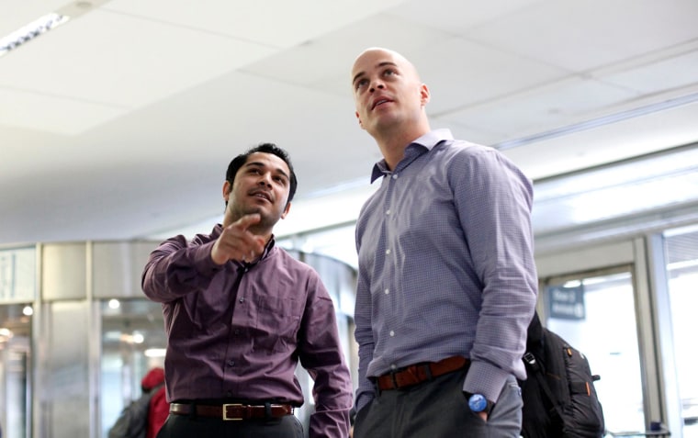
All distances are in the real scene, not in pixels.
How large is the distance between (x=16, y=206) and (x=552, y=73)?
6.05 m

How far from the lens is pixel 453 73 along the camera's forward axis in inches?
296

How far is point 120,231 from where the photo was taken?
1277 cm

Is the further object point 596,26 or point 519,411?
point 596,26

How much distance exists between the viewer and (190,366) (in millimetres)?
3277

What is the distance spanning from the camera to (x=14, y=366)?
10438 millimetres

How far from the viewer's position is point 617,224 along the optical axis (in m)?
12.6

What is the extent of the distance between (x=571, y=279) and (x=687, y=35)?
21.8ft

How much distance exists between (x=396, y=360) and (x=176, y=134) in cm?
649

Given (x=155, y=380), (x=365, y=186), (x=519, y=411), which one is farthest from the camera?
(x=365, y=186)

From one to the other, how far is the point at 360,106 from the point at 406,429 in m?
0.86

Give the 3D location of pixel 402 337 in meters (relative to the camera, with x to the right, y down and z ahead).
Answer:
(0.13, 0.28, 2.48)

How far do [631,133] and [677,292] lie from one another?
11.2ft

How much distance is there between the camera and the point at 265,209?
3254 millimetres

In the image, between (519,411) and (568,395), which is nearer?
(519,411)

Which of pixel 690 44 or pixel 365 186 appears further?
pixel 365 186

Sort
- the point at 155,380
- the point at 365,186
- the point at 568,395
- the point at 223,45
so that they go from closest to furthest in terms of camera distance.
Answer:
1. the point at 568,395
2. the point at 223,45
3. the point at 155,380
4. the point at 365,186

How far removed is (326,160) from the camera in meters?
9.83

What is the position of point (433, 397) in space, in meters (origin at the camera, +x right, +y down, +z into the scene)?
(0.19, 0.40, 2.38)

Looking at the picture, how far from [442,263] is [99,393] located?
26.4ft

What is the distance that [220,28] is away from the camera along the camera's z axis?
6.18 metres

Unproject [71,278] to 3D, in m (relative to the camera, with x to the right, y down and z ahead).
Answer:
(-2.66, 0.57, 10.16)

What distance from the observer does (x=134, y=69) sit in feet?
22.3
